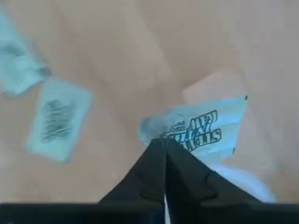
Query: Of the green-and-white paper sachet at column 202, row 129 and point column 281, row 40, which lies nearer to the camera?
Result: the green-and-white paper sachet at column 202, row 129
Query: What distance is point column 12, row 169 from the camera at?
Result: 19.5 cm
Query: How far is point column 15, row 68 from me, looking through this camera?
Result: 17.2 cm
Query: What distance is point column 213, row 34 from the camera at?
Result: 18.3 cm
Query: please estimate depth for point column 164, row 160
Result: 7.8 cm
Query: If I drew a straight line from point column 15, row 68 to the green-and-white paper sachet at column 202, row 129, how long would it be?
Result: 13.5 cm
